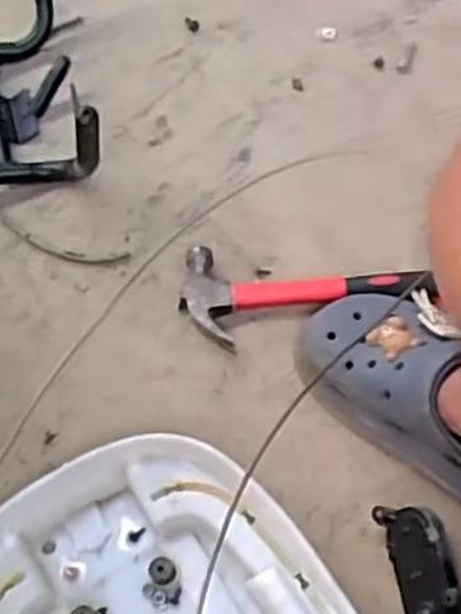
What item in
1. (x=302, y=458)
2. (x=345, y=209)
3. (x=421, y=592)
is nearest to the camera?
(x=421, y=592)

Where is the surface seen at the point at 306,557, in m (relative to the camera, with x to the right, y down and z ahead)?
(0.056, 0.184, 0.577)

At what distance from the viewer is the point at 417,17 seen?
0.893 metres

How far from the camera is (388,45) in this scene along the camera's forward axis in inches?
34.79

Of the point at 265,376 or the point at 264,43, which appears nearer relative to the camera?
the point at 265,376

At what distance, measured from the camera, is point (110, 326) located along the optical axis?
2.406ft

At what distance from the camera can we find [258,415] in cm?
67.0

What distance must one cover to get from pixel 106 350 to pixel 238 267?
14.2 cm

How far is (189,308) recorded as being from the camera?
719 millimetres

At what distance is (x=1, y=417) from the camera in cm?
69.6

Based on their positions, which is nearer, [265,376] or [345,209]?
[265,376]

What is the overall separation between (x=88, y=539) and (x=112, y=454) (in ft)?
0.232

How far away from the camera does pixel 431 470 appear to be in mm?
613

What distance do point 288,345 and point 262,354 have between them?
0.078 feet

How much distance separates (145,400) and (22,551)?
0.535ft

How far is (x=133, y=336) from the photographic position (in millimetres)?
729

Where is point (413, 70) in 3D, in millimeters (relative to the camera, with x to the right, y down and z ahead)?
(186, -236, 853)

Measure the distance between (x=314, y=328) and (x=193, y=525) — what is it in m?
0.190

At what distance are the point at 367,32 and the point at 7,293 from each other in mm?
468

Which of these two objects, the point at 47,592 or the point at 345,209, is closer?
the point at 47,592

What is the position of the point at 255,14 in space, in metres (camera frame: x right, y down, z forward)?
(0.027, -0.308, 0.915)

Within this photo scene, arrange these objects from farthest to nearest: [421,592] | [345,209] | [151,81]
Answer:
[151,81] → [345,209] → [421,592]

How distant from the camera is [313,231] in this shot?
0.769m
